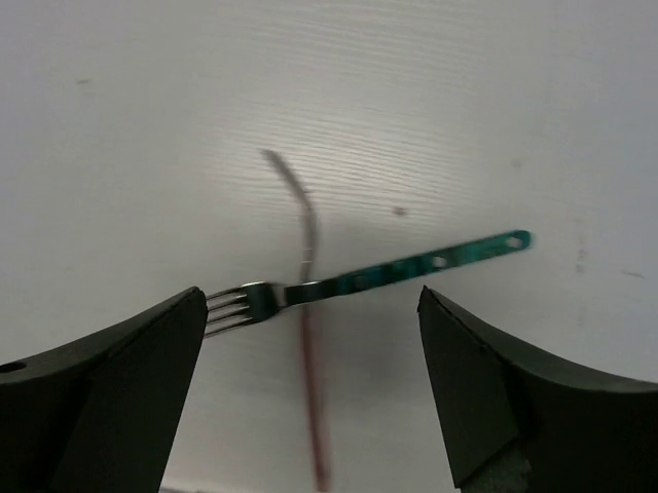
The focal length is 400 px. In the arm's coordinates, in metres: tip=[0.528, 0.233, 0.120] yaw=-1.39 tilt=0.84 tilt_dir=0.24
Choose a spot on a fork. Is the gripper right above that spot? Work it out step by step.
Fork: at (250, 303)
Where the gripper would land: (330, 271)
Error right in the image ≈ -0.050 m
Error up in the image ≈ -0.020 m
Image right, in the arm's axes = (cos(yaw), sin(yaw)) = (cos(-1.39), sin(-1.39)) = (0.180, -0.984)
Image up, in the arm's axes = (-sin(yaw), cos(yaw)) = (0.984, 0.180)
Move = error right × image right + error up × image up = -0.050 × (0.180, -0.984) + (-0.020) × (0.984, 0.180) = (-0.029, 0.046) m
Goal = tip + move = (0.528, 0.233) + (-0.029, 0.046) = (0.499, 0.279) m
Length of the move = √((-0.029)² + 0.046²) = 0.054 m
Lined up (within 0.02 m)? 0.054 ≥ 0.02, so no
